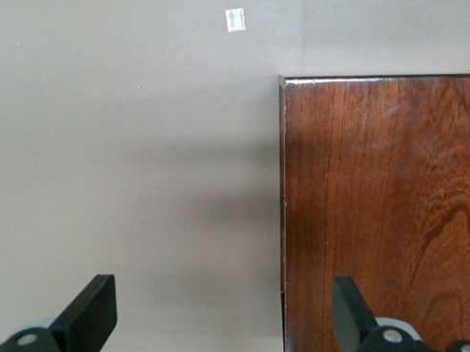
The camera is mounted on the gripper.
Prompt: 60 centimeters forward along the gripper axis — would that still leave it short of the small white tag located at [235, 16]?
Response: No.

